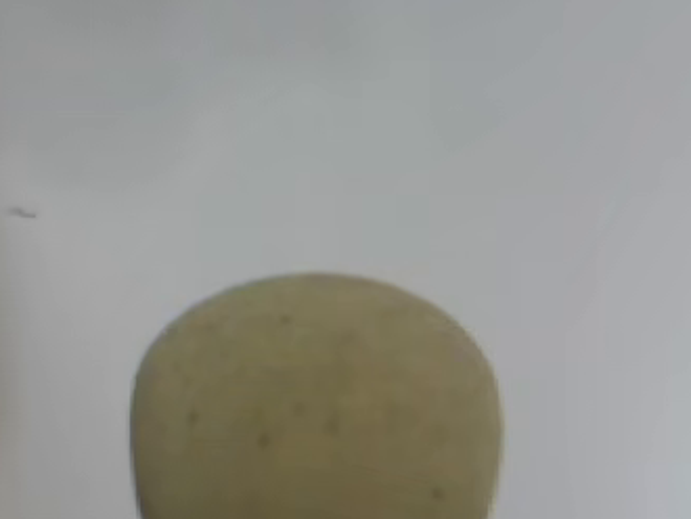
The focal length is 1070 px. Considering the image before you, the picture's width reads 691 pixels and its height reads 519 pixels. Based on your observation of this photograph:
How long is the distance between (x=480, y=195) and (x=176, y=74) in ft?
0.26

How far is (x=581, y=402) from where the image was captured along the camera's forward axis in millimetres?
271

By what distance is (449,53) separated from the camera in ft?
0.85

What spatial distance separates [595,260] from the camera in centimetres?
26.5

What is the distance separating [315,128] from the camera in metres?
0.26

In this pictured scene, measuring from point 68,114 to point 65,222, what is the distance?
28mm

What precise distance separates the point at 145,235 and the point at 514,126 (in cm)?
9.5

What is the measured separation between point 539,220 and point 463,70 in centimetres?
4.1

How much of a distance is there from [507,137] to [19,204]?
12.4 cm

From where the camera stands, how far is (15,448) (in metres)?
0.28

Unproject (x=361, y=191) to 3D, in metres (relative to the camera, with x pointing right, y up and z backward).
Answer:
(0.004, 0.017, -0.266)

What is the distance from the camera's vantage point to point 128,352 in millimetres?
276

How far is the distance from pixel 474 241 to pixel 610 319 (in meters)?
0.04

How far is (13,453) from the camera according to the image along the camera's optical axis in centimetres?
28.3

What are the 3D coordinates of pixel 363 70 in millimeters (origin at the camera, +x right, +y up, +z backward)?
(4, 46, -261)

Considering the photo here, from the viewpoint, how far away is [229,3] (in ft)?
0.85

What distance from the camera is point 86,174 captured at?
0.883ft

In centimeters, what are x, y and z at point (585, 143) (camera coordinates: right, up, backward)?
(5.7, 2.8, -26.1)
